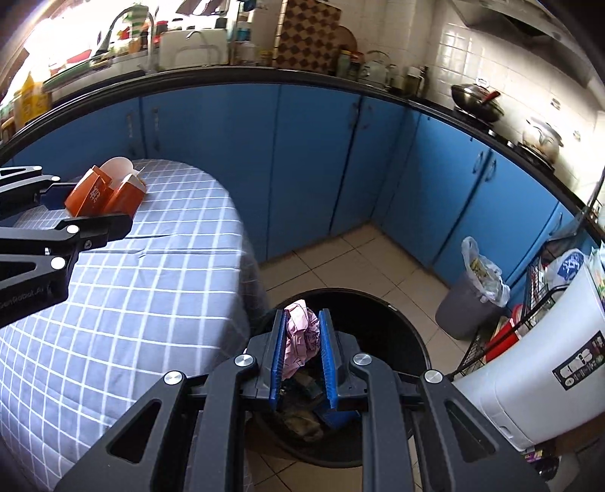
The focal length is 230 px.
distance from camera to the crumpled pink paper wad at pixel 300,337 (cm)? 11.2 cm
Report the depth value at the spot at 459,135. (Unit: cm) 73.0 cm
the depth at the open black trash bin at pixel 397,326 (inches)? 11.2 in
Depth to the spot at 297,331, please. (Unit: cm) 11.1 cm
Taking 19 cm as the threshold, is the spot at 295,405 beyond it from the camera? yes
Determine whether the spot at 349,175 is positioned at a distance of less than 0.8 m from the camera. no
